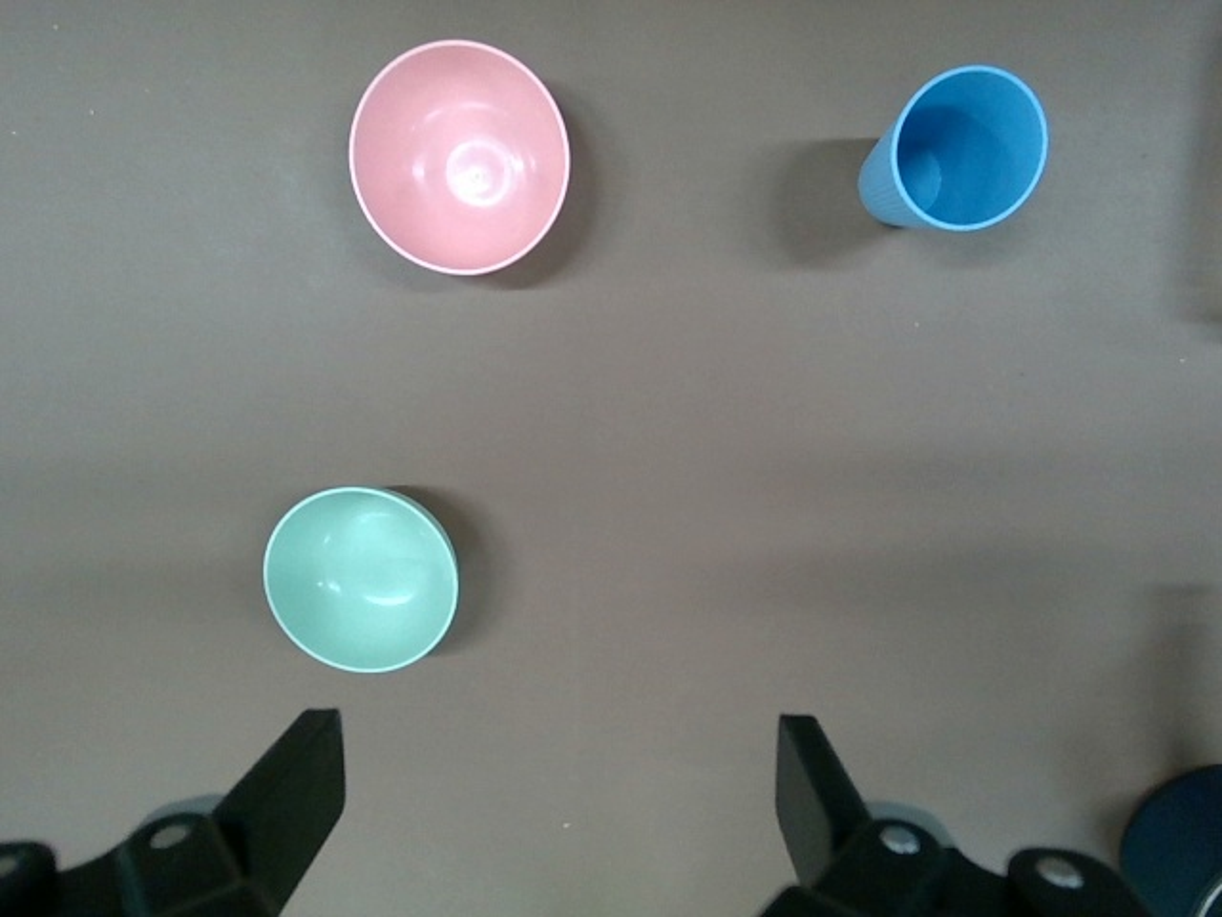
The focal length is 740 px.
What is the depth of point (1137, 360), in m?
0.512
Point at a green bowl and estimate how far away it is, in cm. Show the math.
Location: (358, 562)
Edge pixels: (264, 579), (457, 579)
Span in the image = 457 - 264 = 193 px
Physical span ≈ 13.3 cm
Depth = focal length * physical span / span in the image = 740 * 13.3 / 193 = 51.0 cm
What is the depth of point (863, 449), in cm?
53.1
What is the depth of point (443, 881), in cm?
61.8
